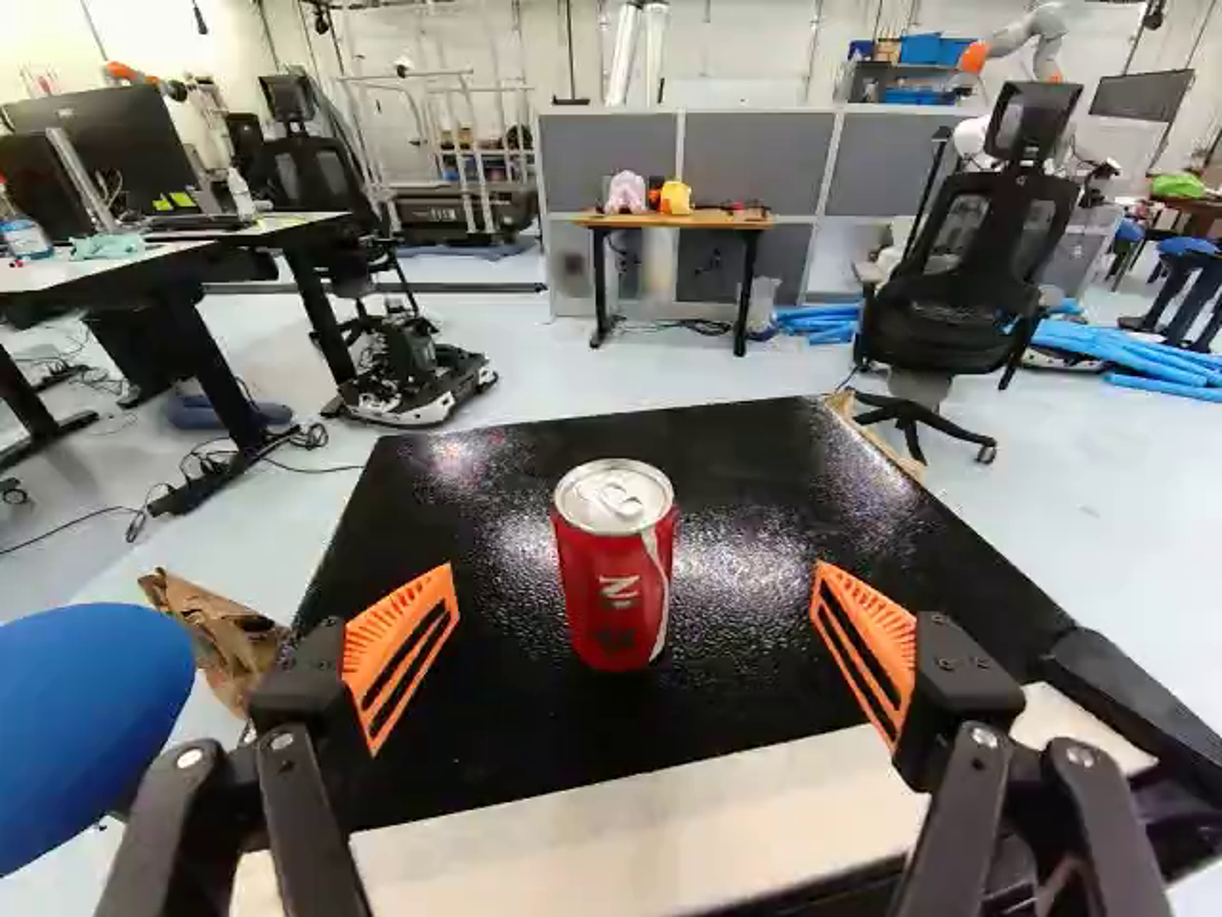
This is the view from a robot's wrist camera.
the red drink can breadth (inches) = 2.1
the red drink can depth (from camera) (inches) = 8.0
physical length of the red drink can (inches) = 4.3
